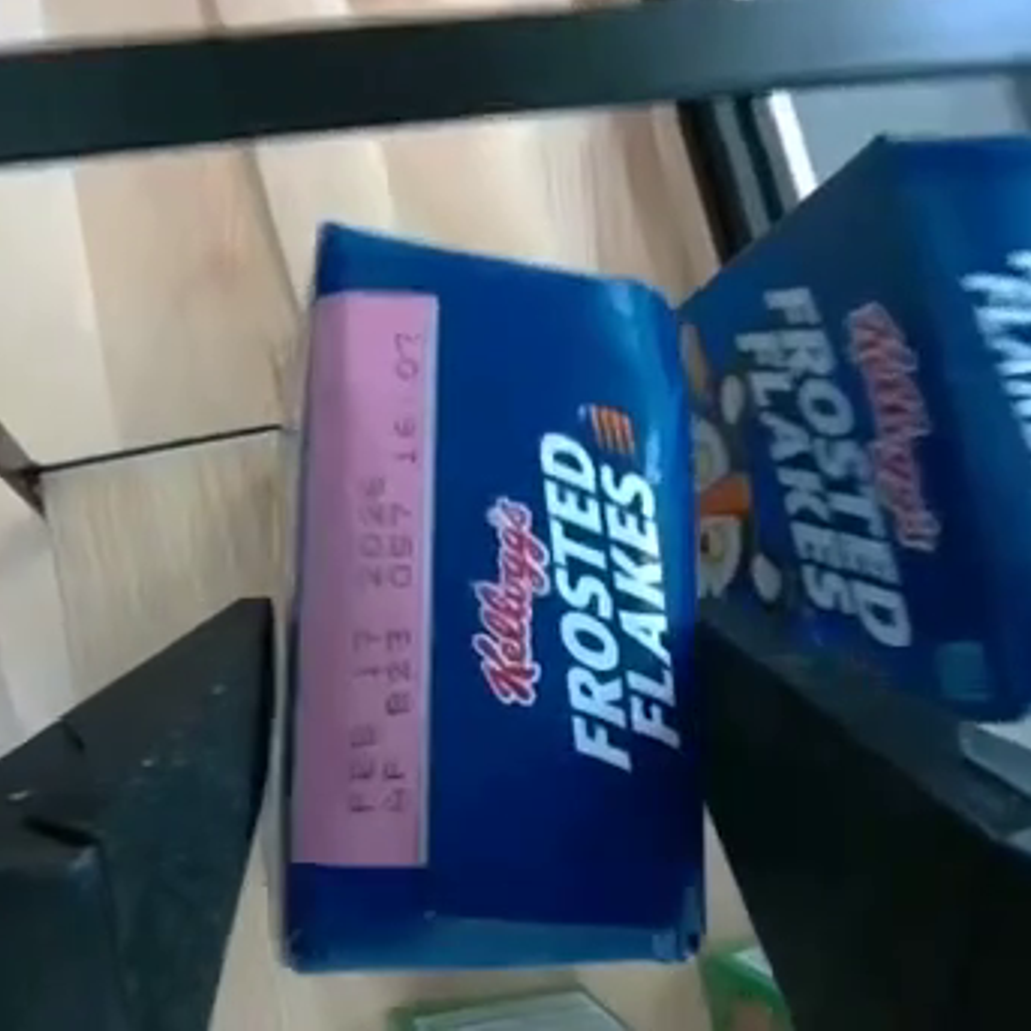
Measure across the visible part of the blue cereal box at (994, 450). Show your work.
Actual size ≈ 6.8 cm
Edge pixels: (977, 142), (1010, 716)
Apparent size = sqrt((1010 - 977)^2 + (716 - 142)^2) = 575 px
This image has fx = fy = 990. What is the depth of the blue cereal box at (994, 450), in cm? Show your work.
Distance from the camera = focal length * actual size / apparent size = 990 * 6.8 / 575 = 11.7 cm
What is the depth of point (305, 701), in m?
0.092
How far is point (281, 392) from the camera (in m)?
0.270
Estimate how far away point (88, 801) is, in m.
0.064
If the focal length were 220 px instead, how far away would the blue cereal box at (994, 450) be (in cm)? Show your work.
Distance from the camera = focal length * actual size / apparent size = 220 * 6.8 / 575 = 2.6 cm
